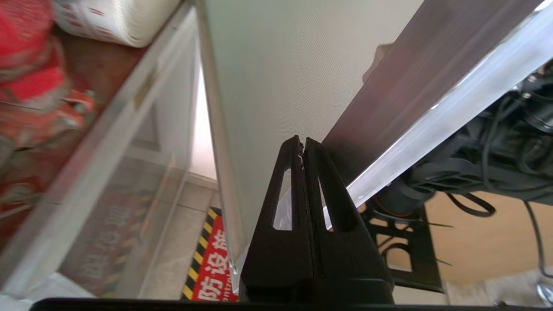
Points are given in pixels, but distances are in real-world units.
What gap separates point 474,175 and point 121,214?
1.973 feet

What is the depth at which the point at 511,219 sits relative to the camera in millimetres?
1091

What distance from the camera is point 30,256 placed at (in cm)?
30.2

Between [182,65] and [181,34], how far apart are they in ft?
0.30

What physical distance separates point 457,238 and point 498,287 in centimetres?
74.7

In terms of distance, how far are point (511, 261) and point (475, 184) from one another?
1.40 metres

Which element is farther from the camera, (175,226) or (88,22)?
(175,226)

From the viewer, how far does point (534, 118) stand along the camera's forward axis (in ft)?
0.99

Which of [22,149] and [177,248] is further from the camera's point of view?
[177,248]

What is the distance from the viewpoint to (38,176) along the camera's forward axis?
1.125 ft

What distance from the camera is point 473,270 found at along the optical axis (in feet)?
4.91

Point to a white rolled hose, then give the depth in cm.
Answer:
(125, 21), 43.1 cm

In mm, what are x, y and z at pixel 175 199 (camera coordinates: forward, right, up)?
(1135, -410, -171)

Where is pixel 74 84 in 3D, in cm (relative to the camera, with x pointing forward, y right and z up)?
(38.8, -28.1, 10.0)

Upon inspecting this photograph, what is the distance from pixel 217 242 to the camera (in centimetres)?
130.3

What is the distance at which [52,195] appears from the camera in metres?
0.33

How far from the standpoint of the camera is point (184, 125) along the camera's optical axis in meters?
0.92

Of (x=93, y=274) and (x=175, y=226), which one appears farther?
(x=175, y=226)
